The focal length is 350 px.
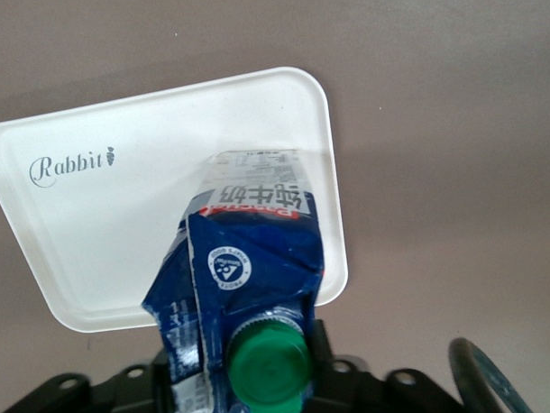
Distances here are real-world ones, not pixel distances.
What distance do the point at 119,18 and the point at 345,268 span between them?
285mm

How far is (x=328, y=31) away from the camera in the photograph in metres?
0.268

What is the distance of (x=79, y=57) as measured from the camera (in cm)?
28.2

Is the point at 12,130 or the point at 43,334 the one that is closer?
the point at 12,130

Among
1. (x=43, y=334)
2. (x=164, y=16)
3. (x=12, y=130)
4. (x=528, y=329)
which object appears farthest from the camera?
(x=43, y=334)

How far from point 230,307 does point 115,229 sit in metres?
0.248

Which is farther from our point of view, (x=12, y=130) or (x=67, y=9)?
(x=12, y=130)

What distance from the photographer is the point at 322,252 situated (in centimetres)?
13.9

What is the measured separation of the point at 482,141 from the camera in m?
0.291

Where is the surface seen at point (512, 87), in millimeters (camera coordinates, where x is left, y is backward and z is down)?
(-189, -276, -95)

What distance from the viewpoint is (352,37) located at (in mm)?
269

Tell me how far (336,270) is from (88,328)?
26.4 centimetres

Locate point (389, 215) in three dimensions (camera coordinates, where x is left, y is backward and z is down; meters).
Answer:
(-0.104, -0.317, 0.009)

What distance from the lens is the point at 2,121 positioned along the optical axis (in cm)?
30.1

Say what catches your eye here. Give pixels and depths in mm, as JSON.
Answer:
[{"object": "tray", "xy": [118, 225], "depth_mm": 326}, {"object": "milk", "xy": [244, 289], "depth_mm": 123}]

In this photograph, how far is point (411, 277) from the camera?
0.337 meters

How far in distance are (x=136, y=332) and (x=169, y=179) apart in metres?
0.181

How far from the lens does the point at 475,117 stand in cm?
28.5
